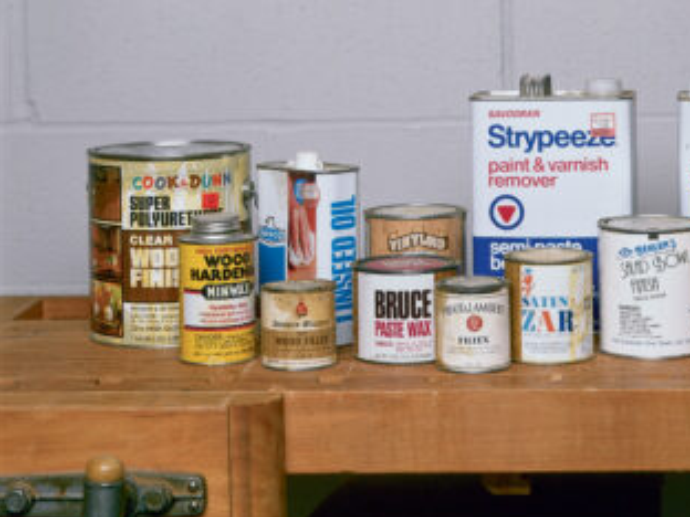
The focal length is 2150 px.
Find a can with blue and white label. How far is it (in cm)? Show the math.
Pixel: (310, 228)
Edges: (297, 153), (339, 343)
Span in pixels = sqrt((339 - 297)^2 + (343 - 153)^2) = 195 px
Actual span ≈ 20.1 cm
Distance = focal length * actual span / span in pixels = 2150 * 20.1 / 195 = 221.6 cm
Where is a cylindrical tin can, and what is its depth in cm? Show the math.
Pixel: (153, 228)
Edges: (107, 341), (189, 142)
Span in pixels = sqrt((189 - 107)^2 + (341 - 142)^2) = 215 px
Actual span ≈ 22.2 cm
Distance = focal length * actual span / span in pixels = 2150 * 22.2 / 215 = 222.0 cm
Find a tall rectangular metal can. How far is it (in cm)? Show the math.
Pixel: (549, 166)
Edges: (472, 268), (615, 80)
Span in pixels = sqrt((615 - 472)^2 + (268 - 80)^2) = 236 px
Actual span ≈ 24.4 cm
Distance = focal length * actual span / span in pixels = 2150 * 24.4 / 236 = 222.3 cm
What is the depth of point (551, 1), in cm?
262.5
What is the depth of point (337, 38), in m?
2.65
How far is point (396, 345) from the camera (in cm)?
215.0
